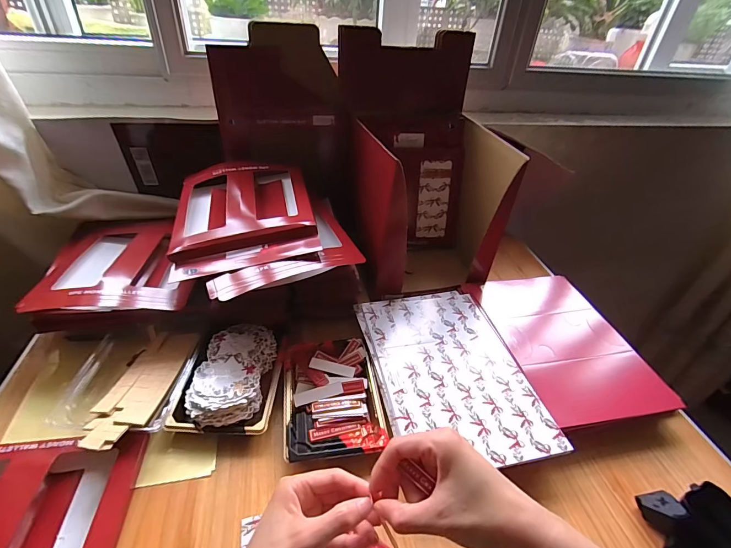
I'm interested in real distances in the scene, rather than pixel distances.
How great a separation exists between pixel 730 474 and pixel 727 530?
0.076 meters

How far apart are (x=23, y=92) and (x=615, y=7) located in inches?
56.79

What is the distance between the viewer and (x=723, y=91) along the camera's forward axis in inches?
34.84

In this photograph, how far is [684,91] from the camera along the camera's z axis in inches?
33.58

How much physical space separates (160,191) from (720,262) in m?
1.452

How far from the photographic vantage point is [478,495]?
0.278 m

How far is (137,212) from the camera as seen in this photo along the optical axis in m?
0.669

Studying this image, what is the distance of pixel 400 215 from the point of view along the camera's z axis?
51.2 cm

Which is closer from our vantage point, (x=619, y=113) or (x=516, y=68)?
(x=516, y=68)

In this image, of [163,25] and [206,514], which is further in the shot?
[163,25]

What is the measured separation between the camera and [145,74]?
2.195 feet

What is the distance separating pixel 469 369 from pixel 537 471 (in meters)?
0.129

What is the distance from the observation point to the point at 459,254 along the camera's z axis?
28.84 inches

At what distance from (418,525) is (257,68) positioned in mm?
631

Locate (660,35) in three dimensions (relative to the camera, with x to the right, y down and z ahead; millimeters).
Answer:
(678, -549, 861)

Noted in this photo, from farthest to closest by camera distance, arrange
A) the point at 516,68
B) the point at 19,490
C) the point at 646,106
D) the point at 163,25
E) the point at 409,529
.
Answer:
the point at 646,106 > the point at 516,68 > the point at 163,25 > the point at 19,490 > the point at 409,529

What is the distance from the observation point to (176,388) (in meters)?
0.437

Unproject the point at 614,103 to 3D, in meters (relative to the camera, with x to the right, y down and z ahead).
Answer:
(0.563, -0.385, 0.848)

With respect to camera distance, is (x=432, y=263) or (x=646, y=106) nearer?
(x=432, y=263)

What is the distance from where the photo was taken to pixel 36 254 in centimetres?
63.8

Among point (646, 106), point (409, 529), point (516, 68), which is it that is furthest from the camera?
point (646, 106)

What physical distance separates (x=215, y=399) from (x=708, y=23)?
173.2 centimetres

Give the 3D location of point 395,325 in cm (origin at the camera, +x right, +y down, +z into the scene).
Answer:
(4.4, 7.4, 53.6)
